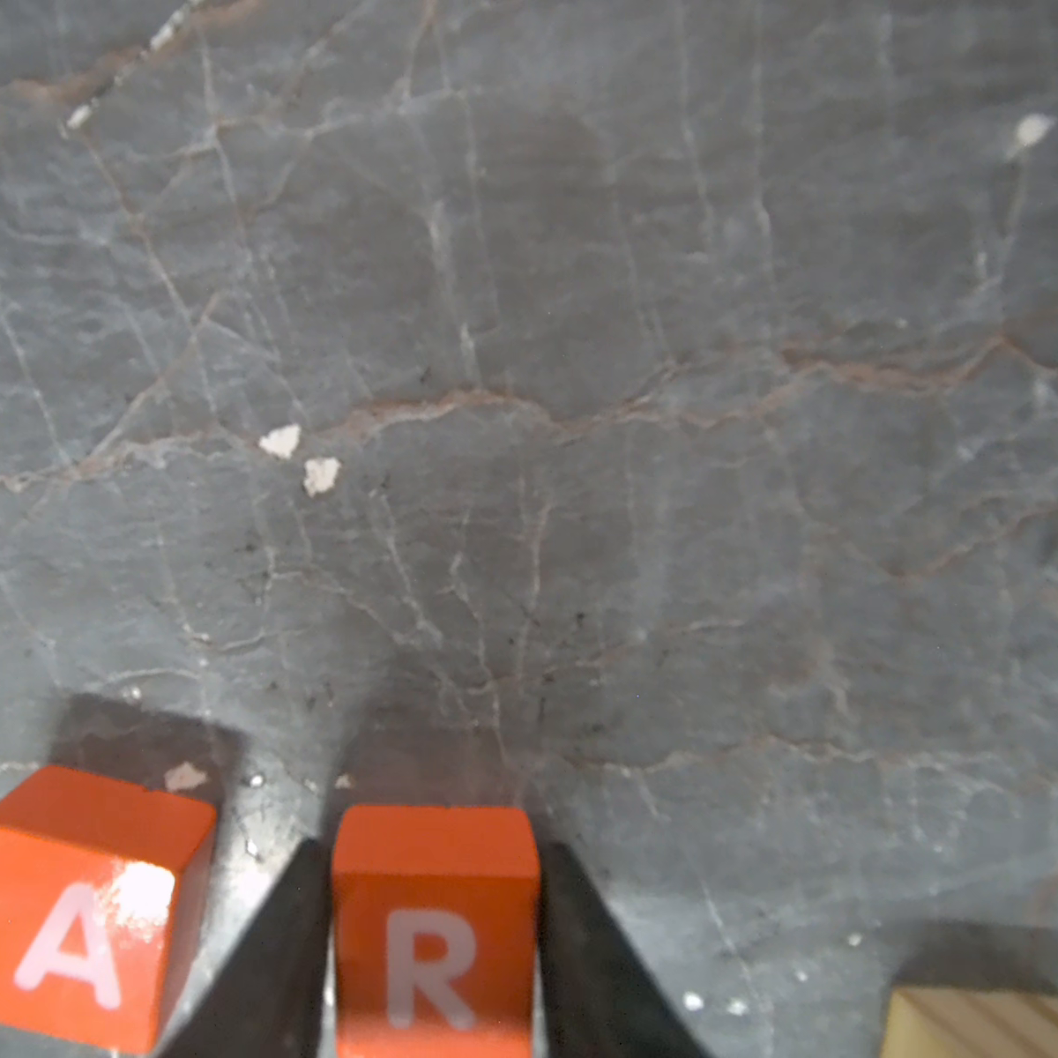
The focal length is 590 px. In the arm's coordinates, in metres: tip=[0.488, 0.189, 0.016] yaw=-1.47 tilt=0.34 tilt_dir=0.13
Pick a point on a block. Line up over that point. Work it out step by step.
Block: pixel (85, 902)
Spot straight below the gripper: (444, 867)
Offset right in the picture ≈ -0.051 m
Offset up in the picture ≈ 0.001 m
Picture right, in the arm's axes = (cos(yaw), sin(yaw)) = (cos(-1.47), sin(-1.47)) = (0.101, -0.995)
Picture up, in the arm's axes = (-sin(yaw), cos(yaw)) = (0.995, 0.101)
Move = offset right * picture right + offset up * picture up = -0.051 * (0.101, -0.995) + 0.001 * (0.995, 0.101) = (-0.004, 0.051) m
Goal = tip + move = (0.488, 0.189) + (-0.004, 0.051) = (0.484, 0.240) m
Distance to move = sqrt((-0.004)^2 + 0.051^2) = 0.051 m
Lined up before moving (within 0.02 m)? 0.051 >= 0.02, so no
